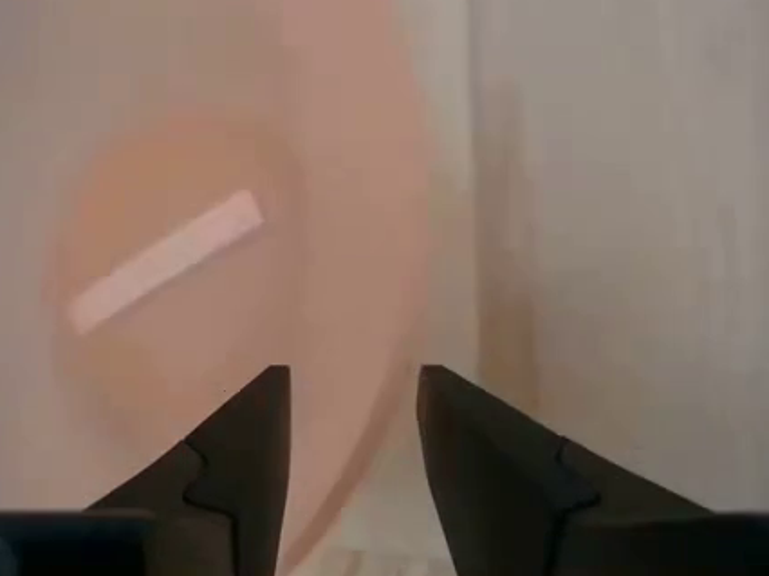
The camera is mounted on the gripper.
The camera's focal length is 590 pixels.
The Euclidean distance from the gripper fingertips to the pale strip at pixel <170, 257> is 9.1 centimeters.
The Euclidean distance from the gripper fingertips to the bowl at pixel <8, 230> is 15.2 centimeters.
